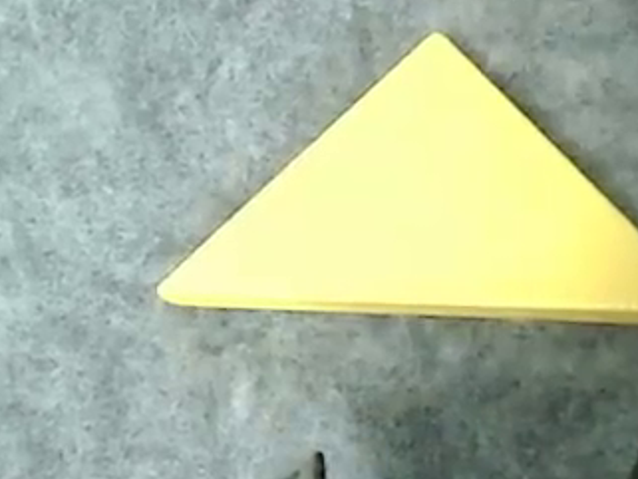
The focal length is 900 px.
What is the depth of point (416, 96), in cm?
13.9
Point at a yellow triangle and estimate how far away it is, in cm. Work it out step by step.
Position in the image: (436, 195)
Opposite edges: (435, 315), (446, 35)
Span in the image = sqrt((446 - 435)**2 + (315 - 35)**2) = 280 px
True span ~ 4.4 cm
Depth = focal length * true span / span in the image = 900 * 4.4 / 280 = 14.1 cm
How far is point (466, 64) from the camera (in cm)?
13.8
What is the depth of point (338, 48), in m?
0.15
